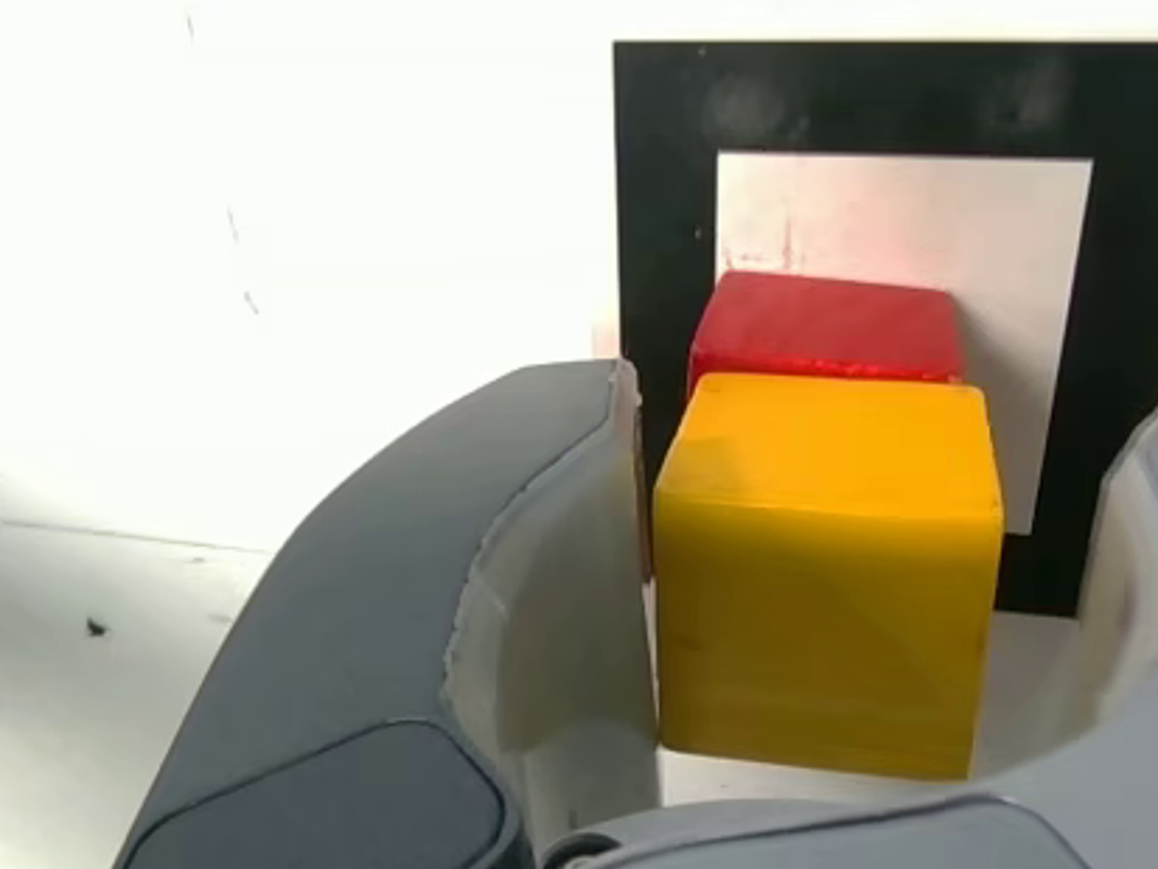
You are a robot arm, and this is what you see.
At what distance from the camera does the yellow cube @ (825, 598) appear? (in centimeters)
12.4
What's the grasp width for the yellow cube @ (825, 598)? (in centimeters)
3.7
